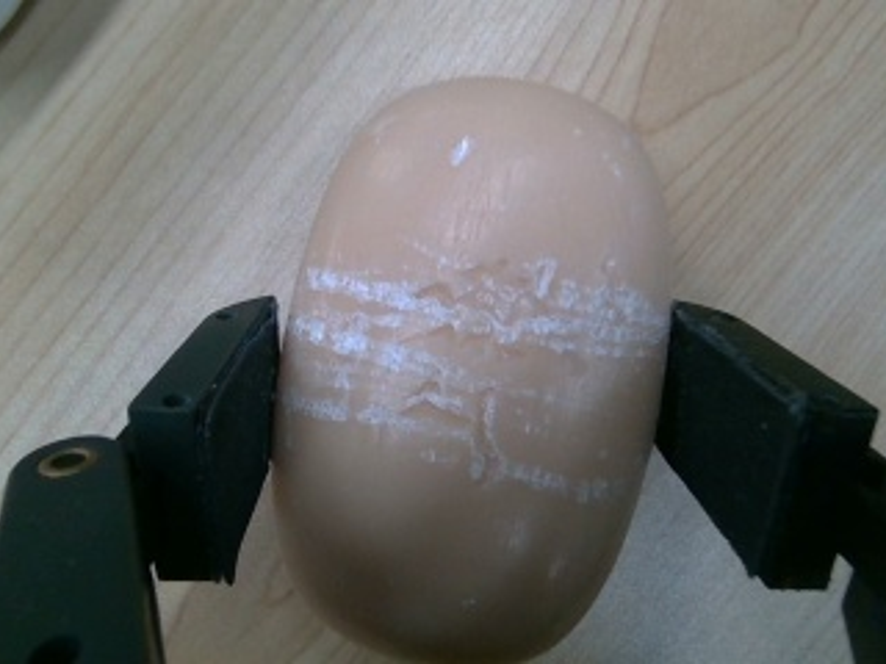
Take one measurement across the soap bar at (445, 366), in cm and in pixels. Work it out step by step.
Physical span ≈ 5.2 cm
Opposite edges: (287, 342), (657, 399)
Span in the image = sqrt((657 - 287)^2 + (399 - 342)^2) = 374 px
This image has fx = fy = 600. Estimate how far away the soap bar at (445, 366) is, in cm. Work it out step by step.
Distance from the camera = focal length * physical span / span in the image = 600 * 5.2 / 374 = 8.3 cm
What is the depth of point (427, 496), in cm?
7.7
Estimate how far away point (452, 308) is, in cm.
7.7
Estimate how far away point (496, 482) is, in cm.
7.6
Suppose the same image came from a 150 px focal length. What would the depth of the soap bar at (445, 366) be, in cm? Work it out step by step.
Distance from the camera = focal length * physical span / span in the image = 150 * 5.2 / 374 = 2.1 cm
